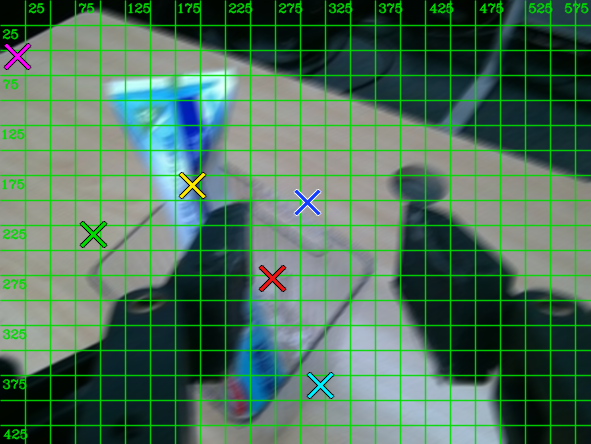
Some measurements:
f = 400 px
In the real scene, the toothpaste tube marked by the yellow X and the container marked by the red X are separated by 10.3 cm, point to point.
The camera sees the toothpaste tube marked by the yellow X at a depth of 18.5 cm.
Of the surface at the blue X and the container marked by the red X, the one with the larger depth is the surface at the blue X.
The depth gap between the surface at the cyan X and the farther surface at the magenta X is 25.2 cm.
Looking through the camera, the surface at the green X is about 33.9 cm away.
